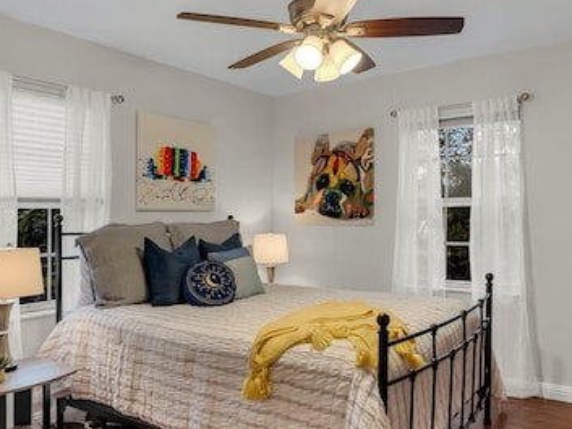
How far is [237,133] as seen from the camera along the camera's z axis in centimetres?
501

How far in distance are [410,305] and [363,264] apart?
1.65m

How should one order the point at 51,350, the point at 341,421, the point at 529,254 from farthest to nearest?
the point at 529,254, the point at 51,350, the point at 341,421

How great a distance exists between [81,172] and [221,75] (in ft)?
5.12

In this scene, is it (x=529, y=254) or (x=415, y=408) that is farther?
(x=529, y=254)

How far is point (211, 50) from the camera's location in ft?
13.1

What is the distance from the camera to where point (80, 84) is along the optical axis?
148 inches

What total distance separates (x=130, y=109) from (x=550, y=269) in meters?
3.32

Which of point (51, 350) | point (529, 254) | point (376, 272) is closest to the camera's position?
point (51, 350)

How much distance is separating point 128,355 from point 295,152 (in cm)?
289

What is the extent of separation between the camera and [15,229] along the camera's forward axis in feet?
10.6

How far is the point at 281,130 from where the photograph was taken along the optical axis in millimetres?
5362

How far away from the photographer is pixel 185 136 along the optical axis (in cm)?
447

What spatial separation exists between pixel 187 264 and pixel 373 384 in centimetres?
182

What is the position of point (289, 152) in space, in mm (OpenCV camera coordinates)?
(39, -591, 5270)

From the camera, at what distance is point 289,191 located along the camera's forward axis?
525 cm

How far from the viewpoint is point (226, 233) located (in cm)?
421

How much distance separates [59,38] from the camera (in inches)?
144

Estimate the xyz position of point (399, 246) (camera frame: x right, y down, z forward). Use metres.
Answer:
(0.95, 0.28, 4.37)

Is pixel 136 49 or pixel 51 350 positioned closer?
pixel 51 350

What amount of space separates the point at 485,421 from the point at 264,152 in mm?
3200

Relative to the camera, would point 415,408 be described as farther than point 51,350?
No

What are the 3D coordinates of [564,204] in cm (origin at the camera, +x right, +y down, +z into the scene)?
(200, -6, 373)
